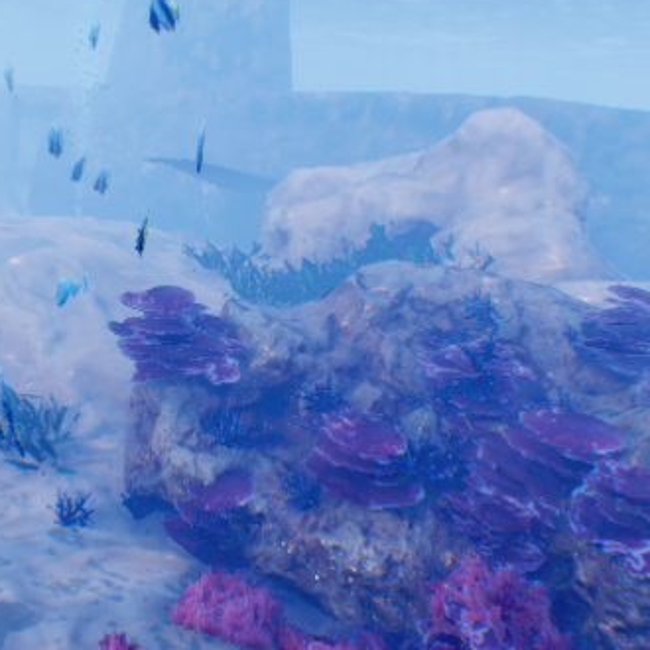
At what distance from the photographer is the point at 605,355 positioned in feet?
29.7

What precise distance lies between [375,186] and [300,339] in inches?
294

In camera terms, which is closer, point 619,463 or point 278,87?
point 619,463

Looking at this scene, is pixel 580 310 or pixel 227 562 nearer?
pixel 227 562

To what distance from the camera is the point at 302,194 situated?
17.6m

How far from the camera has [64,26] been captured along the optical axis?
58.4 metres

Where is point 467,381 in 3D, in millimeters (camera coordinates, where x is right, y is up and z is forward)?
(1620, -667, 8030)

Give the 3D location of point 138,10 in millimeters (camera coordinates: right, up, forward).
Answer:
(-9016, 15098, 28933)

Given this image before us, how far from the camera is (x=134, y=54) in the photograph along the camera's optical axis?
28.8m

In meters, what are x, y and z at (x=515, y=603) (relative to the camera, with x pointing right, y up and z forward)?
(1.61, -2.47, 6.03)

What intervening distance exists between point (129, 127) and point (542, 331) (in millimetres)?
22089

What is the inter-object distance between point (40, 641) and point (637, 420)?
650cm

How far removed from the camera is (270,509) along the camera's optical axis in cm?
744

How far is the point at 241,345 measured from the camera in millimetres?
8921

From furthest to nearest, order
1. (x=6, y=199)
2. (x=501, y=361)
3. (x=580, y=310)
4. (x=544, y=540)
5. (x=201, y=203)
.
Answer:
(x=6, y=199) > (x=201, y=203) > (x=580, y=310) > (x=501, y=361) > (x=544, y=540)

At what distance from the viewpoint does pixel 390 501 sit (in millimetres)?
6927

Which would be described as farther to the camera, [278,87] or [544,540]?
[278,87]

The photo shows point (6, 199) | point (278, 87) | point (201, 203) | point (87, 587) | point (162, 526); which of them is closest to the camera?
point (87, 587)

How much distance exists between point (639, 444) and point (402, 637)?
127 inches

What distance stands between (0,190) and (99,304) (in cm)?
2179

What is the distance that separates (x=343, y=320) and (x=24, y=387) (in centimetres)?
550

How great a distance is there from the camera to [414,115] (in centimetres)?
2250

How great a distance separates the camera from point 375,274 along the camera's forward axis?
34.6 feet
